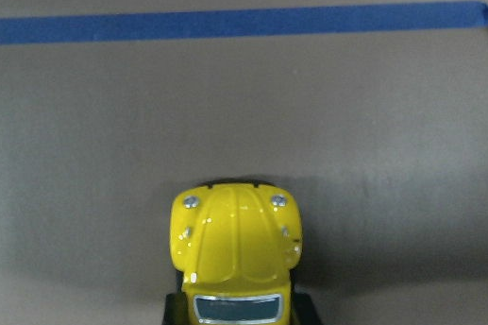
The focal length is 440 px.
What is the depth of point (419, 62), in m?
0.17
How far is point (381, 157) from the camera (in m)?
0.17
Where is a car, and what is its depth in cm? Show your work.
Position in the image: (236, 230)
Opposite edges: (182, 282), (291, 282)
Size in pixels = 291 - 182 = 109 px
Real size ≈ 3.6 cm
Distance = focal length × real size / size in pixels = 440 × 3.6 / 109 = 14.5 cm
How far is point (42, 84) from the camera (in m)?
0.17
